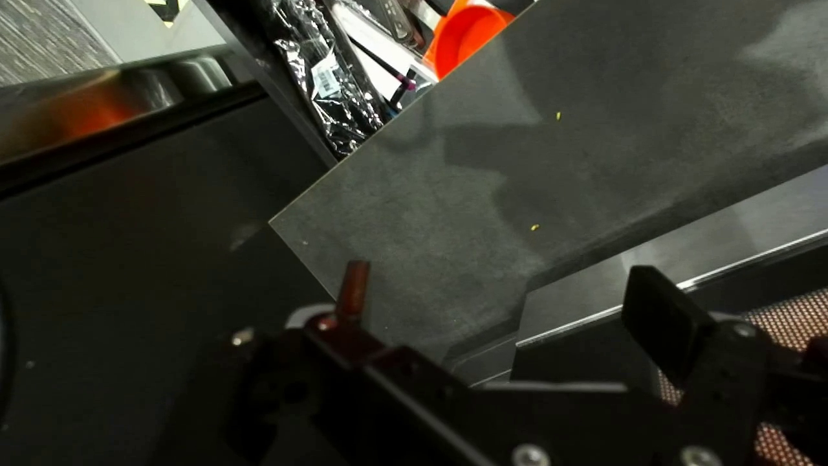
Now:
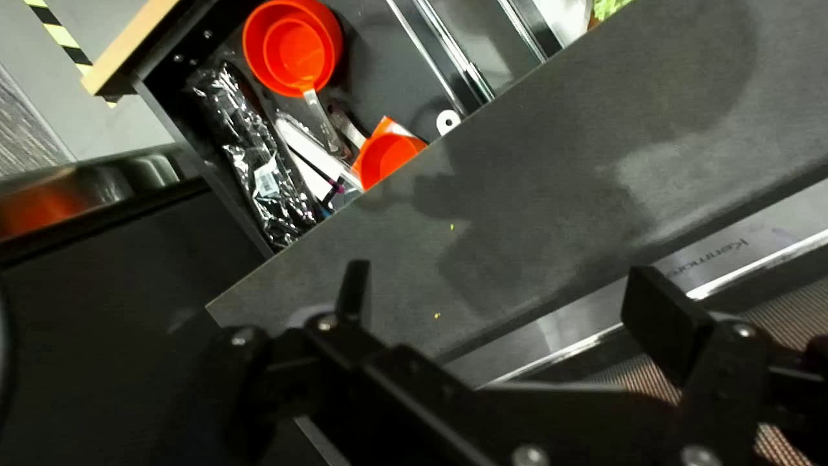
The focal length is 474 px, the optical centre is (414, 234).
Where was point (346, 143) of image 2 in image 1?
[416, 26]
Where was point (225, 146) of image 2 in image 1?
[277, 41]
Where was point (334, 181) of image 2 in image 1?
[402, 76]
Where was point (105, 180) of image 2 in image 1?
[153, 84]
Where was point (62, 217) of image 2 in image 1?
[111, 124]
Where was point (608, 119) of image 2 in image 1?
out of view
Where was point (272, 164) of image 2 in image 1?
[330, 59]
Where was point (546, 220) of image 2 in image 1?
[686, 100]
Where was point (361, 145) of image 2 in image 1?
[435, 25]
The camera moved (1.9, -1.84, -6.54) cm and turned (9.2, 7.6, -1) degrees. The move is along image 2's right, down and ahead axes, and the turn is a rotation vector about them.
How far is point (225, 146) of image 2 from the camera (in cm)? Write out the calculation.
Same point in image 1: (277, 41)
Lens distortion: small
Without the rotation = (277, 41) rotated by (-9.2, -7.6, 1) degrees = (218, 115)
Disparity in y = 115 - 146 = -31 px
Pixels from centre = 115 - 234 = -119 px
Depth = (focal length * move down - pixels from centre * move ahead) / disparity = (474 * (-1.84) - (-119) * (-6.54)) / (-31) = (-872.16 - 778.26) / (-31) = -1650.42 / (-31) = 53.2 cm
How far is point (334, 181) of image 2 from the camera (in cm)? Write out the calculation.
Same point in image 1: (402, 76)
Lens distortion: small
Without the rotation = (402, 76) rotated by (-9.2, -7.6, 1) degrees = (342, 155)
Disparity in y = 155 - 181 = -26 px
Pixels from centre = 155 - 234 = -79 px
Depth = (focal length * move down - pixels from centre * move ahead) / disparity = (474 * (-1.84) - (-79) * (-6.54)) / (-26) = (-872.16 - 516.66) / (-26) = -1388.82 / (-26) = 53.4 cm
